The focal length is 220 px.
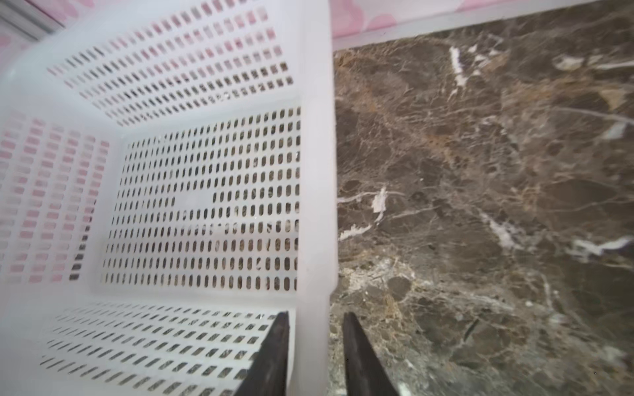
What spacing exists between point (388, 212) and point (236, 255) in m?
0.133

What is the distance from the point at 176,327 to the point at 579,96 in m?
0.329

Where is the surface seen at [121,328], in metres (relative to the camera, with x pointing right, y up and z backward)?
(-0.148, -0.092, -0.169)

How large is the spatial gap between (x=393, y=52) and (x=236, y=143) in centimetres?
17.6

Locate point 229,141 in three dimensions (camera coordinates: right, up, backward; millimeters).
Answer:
(-85, 53, -220)

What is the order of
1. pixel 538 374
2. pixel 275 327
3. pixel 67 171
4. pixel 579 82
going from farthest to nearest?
1. pixel 67 171
2. pixel 579 82
3. pixel 538 374
4. pixel 275 327

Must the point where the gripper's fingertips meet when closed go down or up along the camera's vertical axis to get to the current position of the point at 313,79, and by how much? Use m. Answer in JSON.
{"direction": "up", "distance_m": 0.102}

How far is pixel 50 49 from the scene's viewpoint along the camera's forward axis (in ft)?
0.576

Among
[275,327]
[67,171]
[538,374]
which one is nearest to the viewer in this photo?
[275,327]

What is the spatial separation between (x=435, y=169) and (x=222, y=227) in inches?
7.38

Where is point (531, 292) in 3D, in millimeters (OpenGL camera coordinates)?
(139, -56, -142)

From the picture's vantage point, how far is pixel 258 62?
0.613 feet

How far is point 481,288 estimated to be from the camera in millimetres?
152

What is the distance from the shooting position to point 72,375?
0.420 feet

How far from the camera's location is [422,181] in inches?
7.14

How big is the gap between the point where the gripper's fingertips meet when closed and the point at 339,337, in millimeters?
99

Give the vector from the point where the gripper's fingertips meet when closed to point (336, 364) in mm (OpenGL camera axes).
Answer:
(17, -70, -77)

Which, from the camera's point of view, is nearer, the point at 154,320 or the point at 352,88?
the point at 154,320

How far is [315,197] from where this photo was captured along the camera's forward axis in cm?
9.0

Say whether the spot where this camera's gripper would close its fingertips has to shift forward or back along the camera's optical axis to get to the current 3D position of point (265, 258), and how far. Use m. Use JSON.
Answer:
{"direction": "forward", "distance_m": 0.089}

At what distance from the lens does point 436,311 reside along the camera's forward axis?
6.21 inches

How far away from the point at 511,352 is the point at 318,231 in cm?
15.4

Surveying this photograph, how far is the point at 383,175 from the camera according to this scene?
0.193 m

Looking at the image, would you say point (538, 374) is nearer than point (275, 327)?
No

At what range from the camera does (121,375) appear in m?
0.125

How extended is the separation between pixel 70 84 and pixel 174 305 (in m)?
0.211

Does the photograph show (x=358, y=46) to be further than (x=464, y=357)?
Yes
